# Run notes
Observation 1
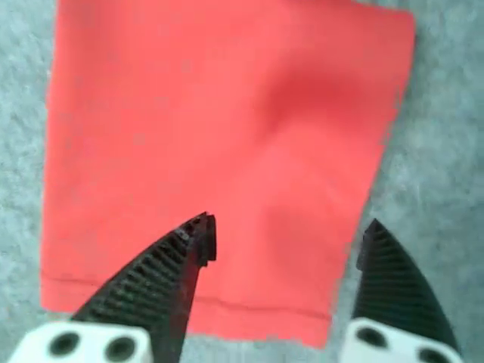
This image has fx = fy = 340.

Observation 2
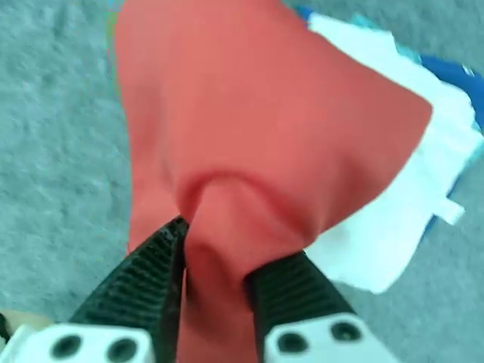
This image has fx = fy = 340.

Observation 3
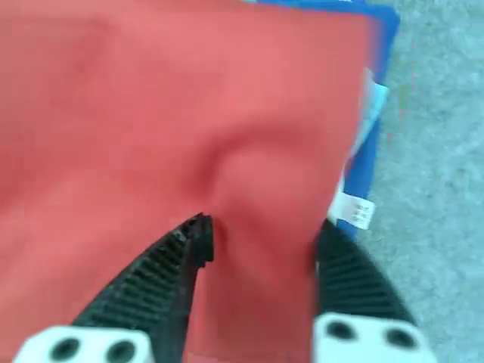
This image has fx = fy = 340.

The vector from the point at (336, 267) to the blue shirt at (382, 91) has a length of 10.7 cm.
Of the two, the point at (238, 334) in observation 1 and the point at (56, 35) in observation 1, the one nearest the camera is the point at (56, 35) in observation 1.
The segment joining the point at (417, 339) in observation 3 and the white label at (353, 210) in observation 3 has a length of 9.2 cm.
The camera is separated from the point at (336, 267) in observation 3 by 10.2 cm.
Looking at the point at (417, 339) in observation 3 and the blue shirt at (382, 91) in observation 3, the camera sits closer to the point at (417, 339) in observation 3.
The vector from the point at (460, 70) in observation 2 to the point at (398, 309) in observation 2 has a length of 23.0 cm.
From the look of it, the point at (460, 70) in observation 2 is 26.1 cm from the camera.
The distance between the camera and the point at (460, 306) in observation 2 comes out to 36.2 cm.
